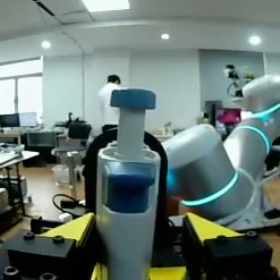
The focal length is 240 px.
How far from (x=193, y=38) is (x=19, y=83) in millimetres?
4258

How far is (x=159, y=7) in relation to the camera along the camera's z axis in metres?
3.140

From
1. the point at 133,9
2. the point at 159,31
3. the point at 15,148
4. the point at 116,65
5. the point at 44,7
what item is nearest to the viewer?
the point at 15,148

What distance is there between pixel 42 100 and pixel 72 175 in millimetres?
3563

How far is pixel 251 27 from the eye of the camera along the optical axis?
3520mm

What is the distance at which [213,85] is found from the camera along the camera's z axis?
17.261ft

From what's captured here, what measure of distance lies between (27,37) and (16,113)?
2.302 meters

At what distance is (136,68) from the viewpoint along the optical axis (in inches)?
205.53

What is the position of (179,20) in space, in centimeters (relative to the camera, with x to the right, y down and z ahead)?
(64.2, -190.0, 348.9)

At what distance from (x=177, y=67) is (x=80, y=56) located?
7.317 feet

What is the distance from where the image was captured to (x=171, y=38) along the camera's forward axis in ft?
14.295

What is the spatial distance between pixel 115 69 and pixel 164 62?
1131 mm

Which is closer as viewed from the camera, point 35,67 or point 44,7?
point 44,7

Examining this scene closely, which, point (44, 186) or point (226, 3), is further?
point (44, 186)

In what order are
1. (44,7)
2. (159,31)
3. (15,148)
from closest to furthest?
1. (15,148)
2. (44,7)
3. (159,31)

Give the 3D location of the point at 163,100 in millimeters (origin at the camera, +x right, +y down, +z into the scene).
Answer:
(529, -876, 5274)

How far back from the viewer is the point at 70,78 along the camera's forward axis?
17.331 feet

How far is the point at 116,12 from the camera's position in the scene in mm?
3308

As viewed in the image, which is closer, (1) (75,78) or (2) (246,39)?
(2) (246,39)

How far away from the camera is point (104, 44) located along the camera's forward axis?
4.735 meters

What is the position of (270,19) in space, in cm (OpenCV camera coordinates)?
(221.3, -199.4, 326.1)

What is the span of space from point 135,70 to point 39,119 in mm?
2580

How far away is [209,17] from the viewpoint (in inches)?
136.72
